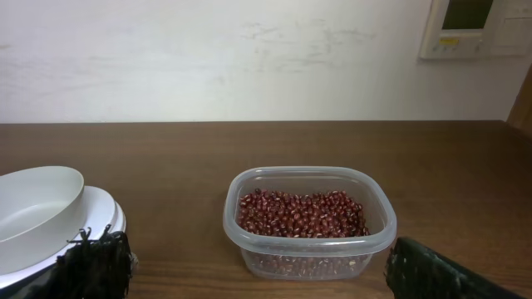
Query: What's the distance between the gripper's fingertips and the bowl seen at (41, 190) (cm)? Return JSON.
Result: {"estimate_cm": 33.2}
